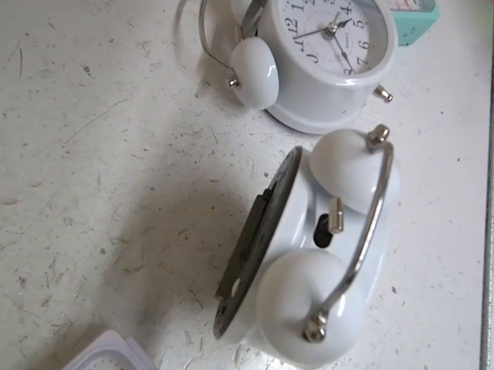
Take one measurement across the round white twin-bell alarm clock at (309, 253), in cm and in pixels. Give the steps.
True size ~ 7.8 cm
Edges: (272, 355), (355, 130)
Apparent size = sqrt((355 - 272)**2 + (355 - 130)**2) = 240 px
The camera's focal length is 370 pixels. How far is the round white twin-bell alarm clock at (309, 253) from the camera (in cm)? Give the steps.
Distance = focal length * true size / apparent size = 370 * 7.8 / 240 = 12.0 cm
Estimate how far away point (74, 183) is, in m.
0.183
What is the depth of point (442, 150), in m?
0.284
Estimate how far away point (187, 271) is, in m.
0.195
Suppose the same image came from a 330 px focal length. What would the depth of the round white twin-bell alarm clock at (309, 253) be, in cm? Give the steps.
Distance = focal length * true size / apparent size = 330 * 7.8 / 240 = 10.7 cm
